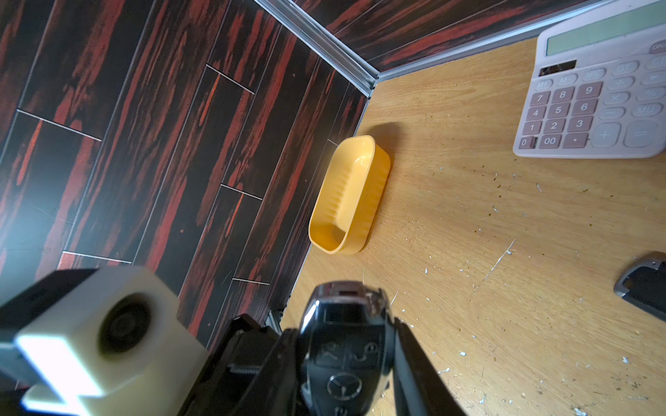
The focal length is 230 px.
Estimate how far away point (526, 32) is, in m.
0.348
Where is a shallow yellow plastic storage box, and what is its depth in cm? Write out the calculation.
Pixel: (375, 201)
Edges: (330, 253), (370, 136)
Span in pixels = sqrt((370 - 330)^2 + (253 - 136)^2) = 124 px
Real span ≈ 24.5 cm
Distance from the camera = focal length * real span / span in pixels = 230 * 24.5 / 124 = 45.4 cm
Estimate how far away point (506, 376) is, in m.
0.250
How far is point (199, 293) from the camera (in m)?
0.627
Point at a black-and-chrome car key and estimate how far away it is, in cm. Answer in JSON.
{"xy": [346, 363], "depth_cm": 8.0}
